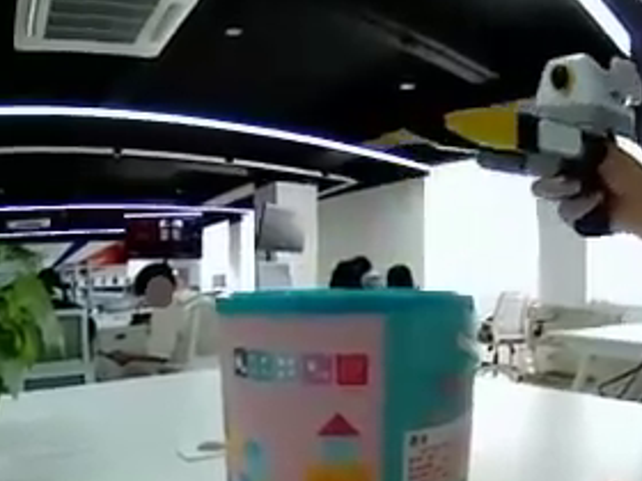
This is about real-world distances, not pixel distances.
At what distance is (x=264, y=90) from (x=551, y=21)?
2593 millimetres

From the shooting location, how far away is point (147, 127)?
5065mm

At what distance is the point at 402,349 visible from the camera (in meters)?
0.278

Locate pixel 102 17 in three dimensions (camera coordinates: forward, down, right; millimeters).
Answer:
(2305, -1324, -1181)

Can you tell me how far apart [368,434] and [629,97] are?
34.1 cm

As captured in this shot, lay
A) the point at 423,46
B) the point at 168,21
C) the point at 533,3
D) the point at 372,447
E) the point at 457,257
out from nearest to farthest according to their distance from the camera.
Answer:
the point at 372,447 → the point at 168,21 → the point at 533,3 → the point at 423,46 → the point at 457,257

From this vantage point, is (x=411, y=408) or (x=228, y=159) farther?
(x=228, y=159)

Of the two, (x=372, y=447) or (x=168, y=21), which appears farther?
(x=168, y=21)

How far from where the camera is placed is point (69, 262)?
19.946ft

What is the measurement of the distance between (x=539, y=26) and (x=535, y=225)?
2.541 meters

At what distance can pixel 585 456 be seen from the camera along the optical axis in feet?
1.635

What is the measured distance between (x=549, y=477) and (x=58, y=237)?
7.109m

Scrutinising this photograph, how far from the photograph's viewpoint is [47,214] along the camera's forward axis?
6247 mm

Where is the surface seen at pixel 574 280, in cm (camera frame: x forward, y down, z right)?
(457.4, 29.3, 263.0)

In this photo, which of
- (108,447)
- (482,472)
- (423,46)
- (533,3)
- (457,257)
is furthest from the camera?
(457,257)

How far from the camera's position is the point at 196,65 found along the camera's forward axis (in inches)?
151.10

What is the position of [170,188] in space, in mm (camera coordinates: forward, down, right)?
(6783, -821, -2140)

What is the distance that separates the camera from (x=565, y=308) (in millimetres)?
4323

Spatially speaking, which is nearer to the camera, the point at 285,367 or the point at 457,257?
the point at 285,367

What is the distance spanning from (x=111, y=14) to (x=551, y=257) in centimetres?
458.3

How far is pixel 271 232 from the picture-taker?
372.4cm

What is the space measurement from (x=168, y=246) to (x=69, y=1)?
2054mm

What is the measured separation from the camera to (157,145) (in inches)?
220.06
